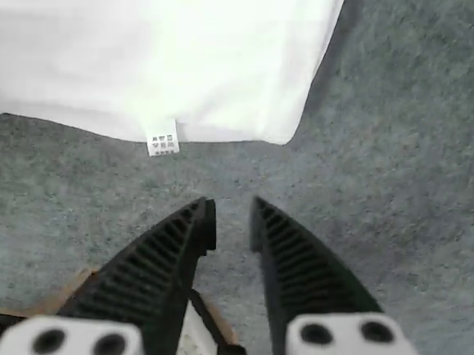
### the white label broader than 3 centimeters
No.

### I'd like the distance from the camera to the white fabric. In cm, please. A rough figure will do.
18 centimeters.

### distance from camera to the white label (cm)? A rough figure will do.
20 centimeters.

